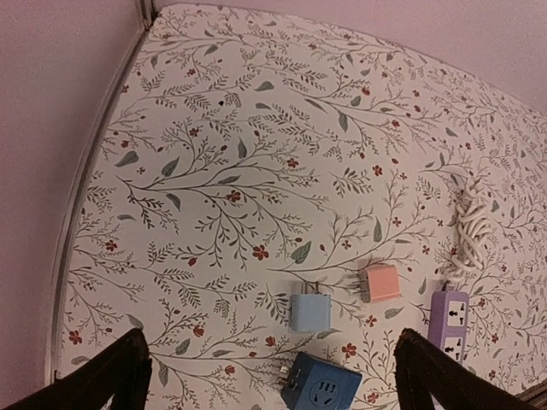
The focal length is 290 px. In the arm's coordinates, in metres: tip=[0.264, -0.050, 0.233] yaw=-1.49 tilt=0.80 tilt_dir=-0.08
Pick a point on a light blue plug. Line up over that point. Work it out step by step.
Light blue plug: pixel (310, 309)
Where the gripper would land: (237, 317)
Offset right in the picture ≈ 0.077 m
Offset up in the picture ≈ 0.010 m
Picture right, in the arm's axes = (cos(yaw), sin(yaw)) = (cos(-1.49), sin(-1.49)) = (0.081, -0.997)
Picture up, in the arm's axes = (-sin(yaw), cos(yaw)) = (0.997, 0.081)
Move = offset right · picture right + offset up · picture up = 0.077 · (0.081, -0.997) + 0.010 · (0.997, 0.081) = (0.016, -0.076) m
New position = tip + move = (0.264, -0.050) + (0.016, -0.076) = (0.280, -0.126) m
Length of the move = √(0.016² + (-0.076)²) = 0.078 m
Lined up already (within 0.02 m)? 0.078 ≥ 0.02, so no
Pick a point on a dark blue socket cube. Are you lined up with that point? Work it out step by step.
Dark blue socket cube: pixel (321, 384)
Where the gripper would land: (237, 317)
Offset right in the picture ≈ 0.079 m
Offset up in the picture ≈ -0.068 m
Picture right, in the arm's axes = (cos(yaw), sin(yaw)) = (cos(-1.49), sin(-1.49)) = (0.081, -0.997)
Picture up, in the arm's axes = (-sin(yaw), cos(yaw)) = (0.997, 0.081)
Move = offset right · picture right + offset up · picture up = 0.079 · (0.081, -0.997) + (-0.068) · (0.997, 0.081) = (-0.061, -0.084) m
New position = tip + move = (0.264, -0.050) + (-0.061, -0.084) = (0.203, -0.134) m
Length of the move = √((-0.061)² + (-0.084)²) = 0.104 m
Lined up (within 0.02 m)? 0.104 ≥ 0.02, so no
